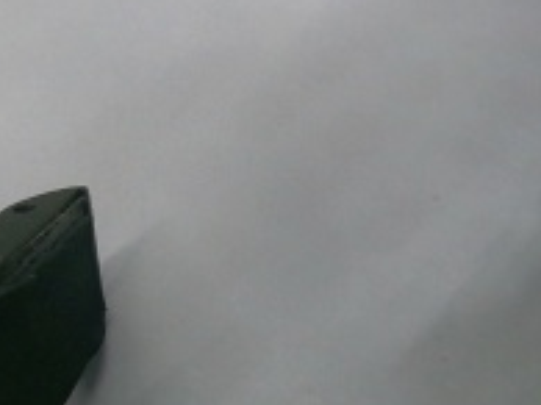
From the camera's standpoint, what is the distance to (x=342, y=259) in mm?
104

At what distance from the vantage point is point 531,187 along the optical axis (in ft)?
0.354

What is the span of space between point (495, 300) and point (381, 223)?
0.024 m

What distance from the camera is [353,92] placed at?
12.0cm

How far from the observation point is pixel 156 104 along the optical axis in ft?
0.395

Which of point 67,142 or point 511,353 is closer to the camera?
point 511,353

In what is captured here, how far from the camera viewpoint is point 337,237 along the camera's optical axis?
4.18 inches

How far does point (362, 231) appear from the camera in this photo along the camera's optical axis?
0.106 meters

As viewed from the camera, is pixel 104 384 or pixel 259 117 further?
pixel 259 117

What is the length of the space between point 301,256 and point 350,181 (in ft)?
0.058

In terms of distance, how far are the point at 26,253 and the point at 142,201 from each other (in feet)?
0.153

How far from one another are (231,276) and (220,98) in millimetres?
37

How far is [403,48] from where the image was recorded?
0.125 m

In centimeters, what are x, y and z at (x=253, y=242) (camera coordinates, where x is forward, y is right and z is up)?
(10.6, -0.3, -0.7)

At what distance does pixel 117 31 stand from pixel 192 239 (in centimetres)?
5.1

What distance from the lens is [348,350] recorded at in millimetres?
97

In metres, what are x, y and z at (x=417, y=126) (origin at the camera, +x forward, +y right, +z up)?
(0.116, 0.029, 0.015)

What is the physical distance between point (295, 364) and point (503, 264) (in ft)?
0.132

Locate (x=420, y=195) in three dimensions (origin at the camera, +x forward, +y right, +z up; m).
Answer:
(0.109, 0.028, 0.001)

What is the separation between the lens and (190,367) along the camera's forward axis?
97 millimetres

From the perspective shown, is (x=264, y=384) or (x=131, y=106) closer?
(x=264, y=384)
